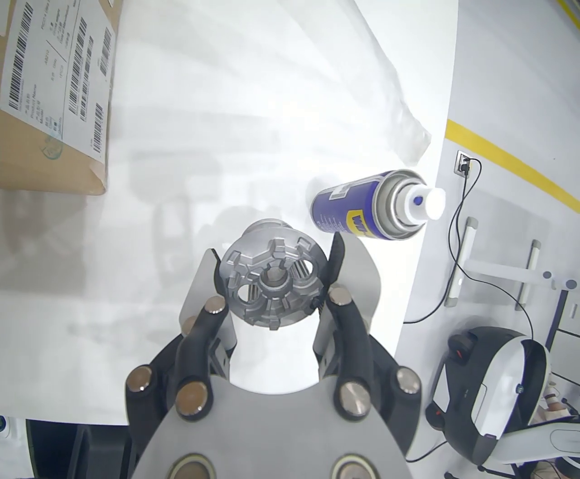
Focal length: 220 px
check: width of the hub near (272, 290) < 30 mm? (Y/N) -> N.
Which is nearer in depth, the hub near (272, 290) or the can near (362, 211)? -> I'd say the hub.
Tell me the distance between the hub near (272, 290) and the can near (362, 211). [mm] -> 78 mm or so.
